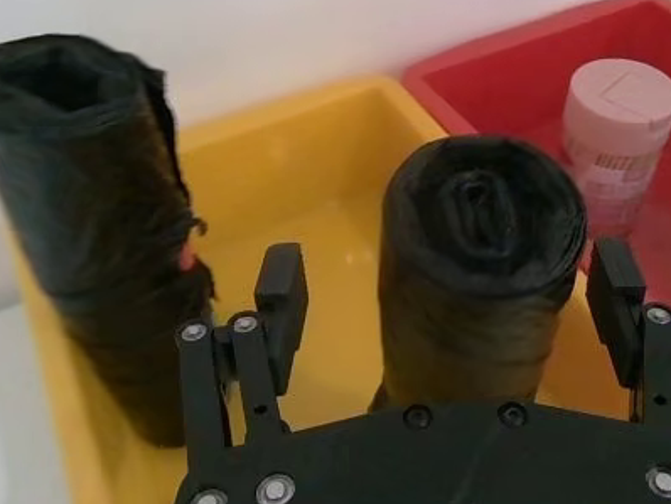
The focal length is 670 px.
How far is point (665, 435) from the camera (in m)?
0.116
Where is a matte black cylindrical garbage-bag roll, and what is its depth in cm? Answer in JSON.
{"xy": [481, 221], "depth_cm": 13.7}
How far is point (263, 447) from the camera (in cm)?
11.4
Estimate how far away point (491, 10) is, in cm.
35.7
